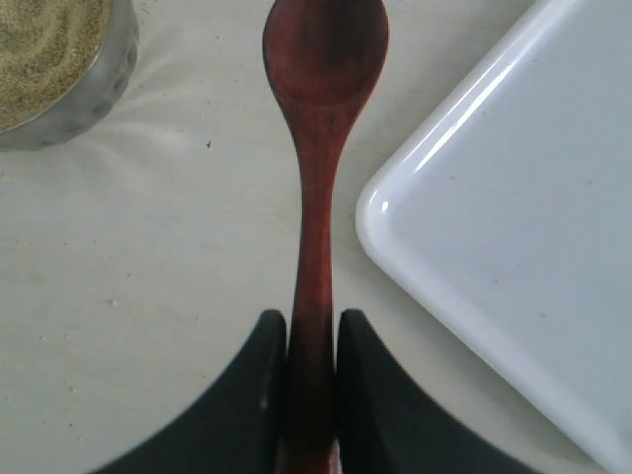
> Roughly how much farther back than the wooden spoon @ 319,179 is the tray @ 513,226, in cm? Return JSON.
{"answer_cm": 14.2}
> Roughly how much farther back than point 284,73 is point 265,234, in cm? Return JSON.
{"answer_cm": 15.7}
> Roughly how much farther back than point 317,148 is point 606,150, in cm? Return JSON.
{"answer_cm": 14.1}
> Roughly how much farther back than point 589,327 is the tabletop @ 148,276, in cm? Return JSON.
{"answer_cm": 4.1}
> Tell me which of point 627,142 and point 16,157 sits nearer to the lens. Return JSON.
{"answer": "point 627,142"}
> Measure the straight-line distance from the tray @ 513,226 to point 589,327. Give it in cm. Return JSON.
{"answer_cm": 6.0}
